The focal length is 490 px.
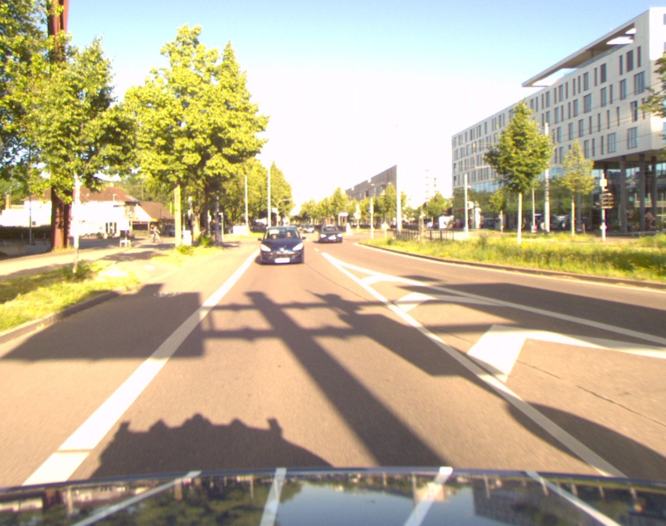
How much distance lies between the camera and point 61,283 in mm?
13122

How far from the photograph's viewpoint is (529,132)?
21949 millimetres

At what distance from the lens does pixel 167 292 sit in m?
12.8

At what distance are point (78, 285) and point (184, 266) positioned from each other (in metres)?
6.69

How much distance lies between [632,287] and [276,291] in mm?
7703

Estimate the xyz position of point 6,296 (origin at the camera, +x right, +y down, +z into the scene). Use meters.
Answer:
(-7.55, 0.76, 10.52)

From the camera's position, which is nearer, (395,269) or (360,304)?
(360,304)

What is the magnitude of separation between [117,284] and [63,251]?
16.2 metres

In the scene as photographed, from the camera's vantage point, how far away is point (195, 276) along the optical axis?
1612 cm

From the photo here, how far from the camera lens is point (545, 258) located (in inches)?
636

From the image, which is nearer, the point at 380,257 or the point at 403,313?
the point at 403,313

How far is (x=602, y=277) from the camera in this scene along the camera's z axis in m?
12.2

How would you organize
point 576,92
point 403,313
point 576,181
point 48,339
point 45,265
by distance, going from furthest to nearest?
point 576,92 → point 576,181 → point 45,265 → point 403,313 → point 48,339

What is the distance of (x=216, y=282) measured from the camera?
47.4ft

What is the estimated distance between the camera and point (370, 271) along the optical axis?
16660 millimetres

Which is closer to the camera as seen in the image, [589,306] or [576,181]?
[589,306]

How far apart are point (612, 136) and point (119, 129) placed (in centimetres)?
7718

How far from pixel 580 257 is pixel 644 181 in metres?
65.1

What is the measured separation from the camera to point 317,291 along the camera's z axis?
1196 centimetres

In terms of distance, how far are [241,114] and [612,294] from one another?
16921 millimetres

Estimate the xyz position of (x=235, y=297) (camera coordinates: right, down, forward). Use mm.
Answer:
(-2384, 784, 11385)

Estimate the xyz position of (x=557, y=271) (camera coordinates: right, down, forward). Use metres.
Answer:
(5.68, 0.15, 13.37)

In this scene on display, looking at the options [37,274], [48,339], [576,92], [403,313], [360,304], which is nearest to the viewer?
[48,339]
